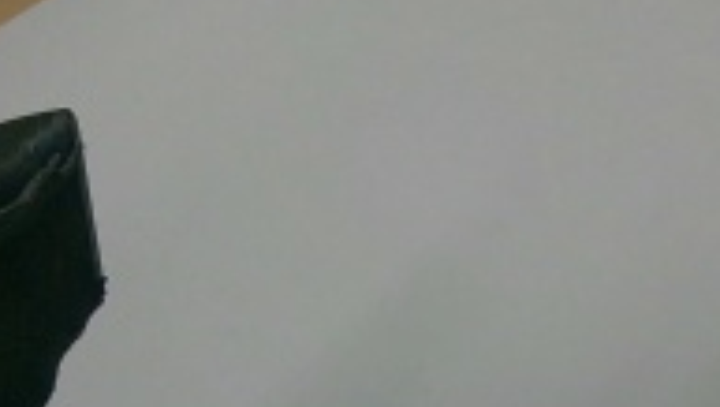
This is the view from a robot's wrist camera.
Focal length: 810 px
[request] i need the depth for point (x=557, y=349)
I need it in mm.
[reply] Approx. 177 millimetres.
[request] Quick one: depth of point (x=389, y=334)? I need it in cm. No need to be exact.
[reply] Approx. 19 centimetres.
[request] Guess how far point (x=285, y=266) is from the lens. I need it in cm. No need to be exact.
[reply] Approx. 22 centimetres.
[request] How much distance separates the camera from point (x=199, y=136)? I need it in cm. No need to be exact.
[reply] Approx. 28 centimetres.
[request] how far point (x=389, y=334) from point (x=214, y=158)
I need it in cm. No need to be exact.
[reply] Approx. 10 centimetres.
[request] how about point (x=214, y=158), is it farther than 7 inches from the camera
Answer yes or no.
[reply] Yes.
